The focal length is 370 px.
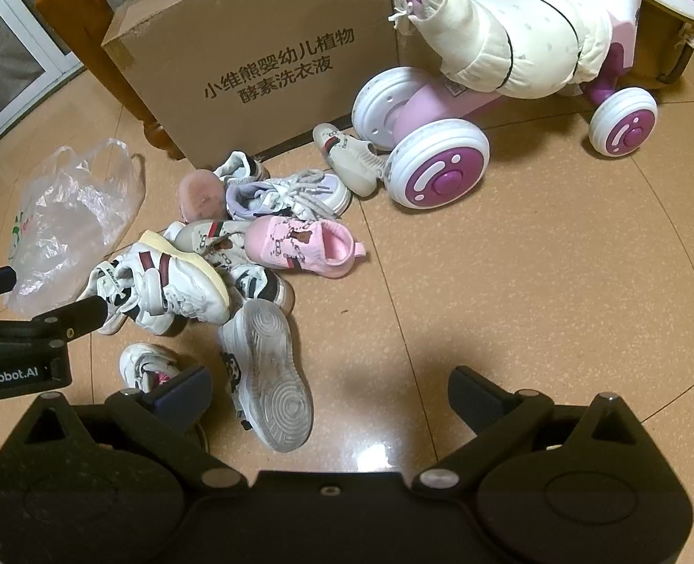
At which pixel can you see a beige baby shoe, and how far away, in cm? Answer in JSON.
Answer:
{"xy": [351, 158], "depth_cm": 46.7}

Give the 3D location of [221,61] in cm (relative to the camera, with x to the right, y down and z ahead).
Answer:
(-15.4, -27.7, 38.2)

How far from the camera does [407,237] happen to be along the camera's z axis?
47.7 cm

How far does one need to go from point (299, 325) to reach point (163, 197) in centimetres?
36.0

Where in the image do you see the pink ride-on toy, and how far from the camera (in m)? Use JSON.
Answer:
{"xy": [438, 112], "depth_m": 0.385}

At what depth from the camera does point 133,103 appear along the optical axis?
0.47 metres

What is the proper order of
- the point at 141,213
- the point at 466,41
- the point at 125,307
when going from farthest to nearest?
the point at 141,213, the point at 125,307, the point at 466,41

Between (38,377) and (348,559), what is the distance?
131 mm

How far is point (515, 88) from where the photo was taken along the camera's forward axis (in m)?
0.30

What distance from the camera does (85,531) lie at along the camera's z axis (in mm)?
34

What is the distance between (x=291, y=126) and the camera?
52.5 cm

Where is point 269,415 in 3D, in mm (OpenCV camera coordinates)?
(-80, 139, 361)

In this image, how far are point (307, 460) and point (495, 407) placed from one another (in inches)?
13.96

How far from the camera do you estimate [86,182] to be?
522 millimetres

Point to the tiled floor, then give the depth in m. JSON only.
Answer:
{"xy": [527, 287], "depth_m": 0.426}

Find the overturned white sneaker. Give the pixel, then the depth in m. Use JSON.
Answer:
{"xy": [270, 376], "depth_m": 0.376}

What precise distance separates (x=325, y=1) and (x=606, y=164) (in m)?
0.48

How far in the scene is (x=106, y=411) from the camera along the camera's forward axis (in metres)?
0.07

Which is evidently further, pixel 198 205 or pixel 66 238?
pixel 66 238

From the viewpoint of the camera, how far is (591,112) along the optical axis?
1.676 feet

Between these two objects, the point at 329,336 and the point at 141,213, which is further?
the point at 141,213
